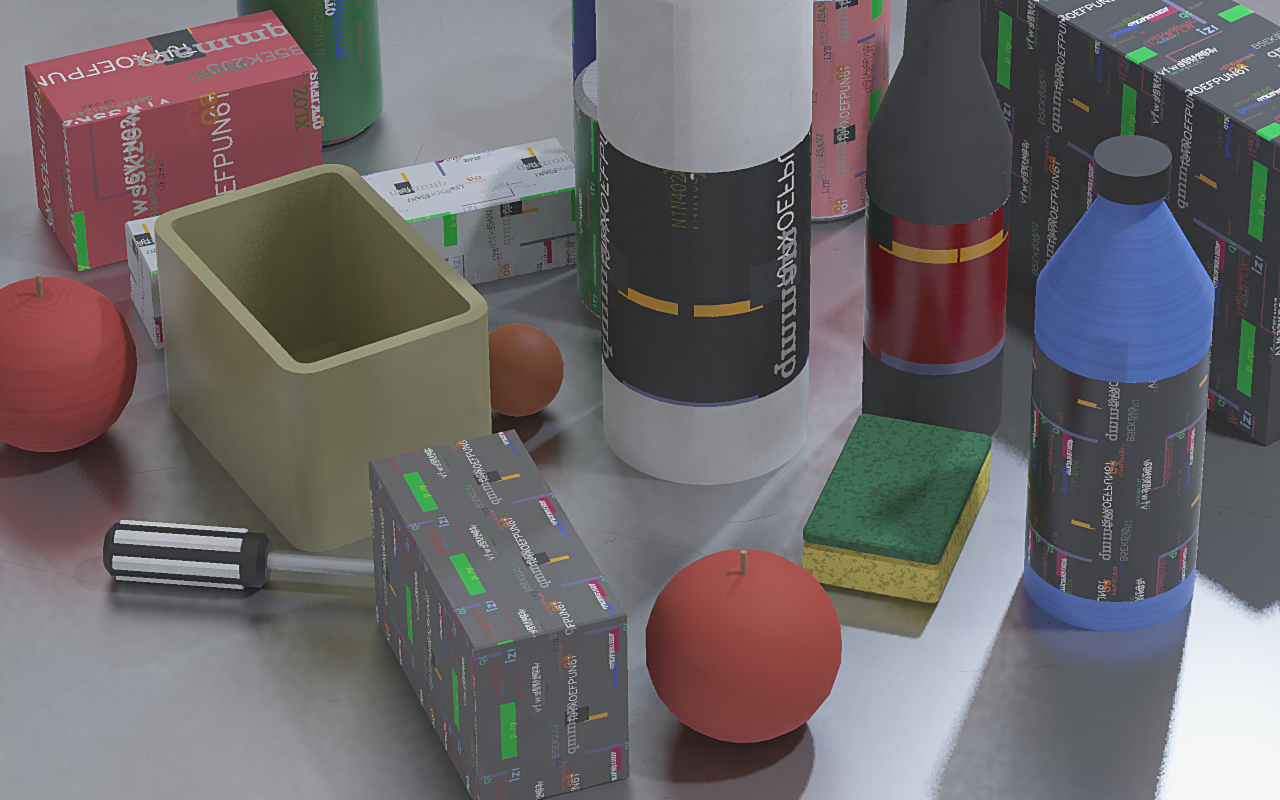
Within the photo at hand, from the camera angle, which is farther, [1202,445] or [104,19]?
[104,19]

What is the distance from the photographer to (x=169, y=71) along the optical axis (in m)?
2.148

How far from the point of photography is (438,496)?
73.74 inches

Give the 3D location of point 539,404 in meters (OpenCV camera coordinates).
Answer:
(-0.043, 0.002, 2.042)

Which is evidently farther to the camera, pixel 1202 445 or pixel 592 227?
pixel 592 227

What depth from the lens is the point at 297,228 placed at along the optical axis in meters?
2.059

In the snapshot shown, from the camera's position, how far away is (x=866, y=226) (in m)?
1.997

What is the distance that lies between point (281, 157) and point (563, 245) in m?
0.136

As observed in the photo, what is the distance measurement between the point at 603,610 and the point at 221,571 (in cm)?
20.6

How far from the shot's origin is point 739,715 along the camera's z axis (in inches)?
72.33

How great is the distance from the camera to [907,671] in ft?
6.263

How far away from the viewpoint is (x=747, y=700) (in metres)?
1.833

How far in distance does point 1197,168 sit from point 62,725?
52.5 centimetres

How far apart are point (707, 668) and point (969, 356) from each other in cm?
24.1

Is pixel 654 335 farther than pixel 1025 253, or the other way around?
pixel 1025 253

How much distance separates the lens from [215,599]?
6.407 ft

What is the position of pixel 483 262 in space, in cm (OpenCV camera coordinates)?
(-7.0, -6.1, 213.6)

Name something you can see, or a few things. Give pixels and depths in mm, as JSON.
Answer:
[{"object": "screwdriver", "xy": [207, 556], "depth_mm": 1946}, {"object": "box", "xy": [167, 127], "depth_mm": 2132}]
